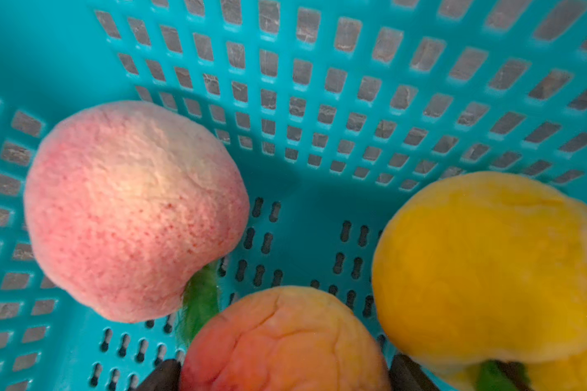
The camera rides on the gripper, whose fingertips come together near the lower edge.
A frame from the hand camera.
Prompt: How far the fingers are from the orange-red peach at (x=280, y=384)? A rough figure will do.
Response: 1 inch

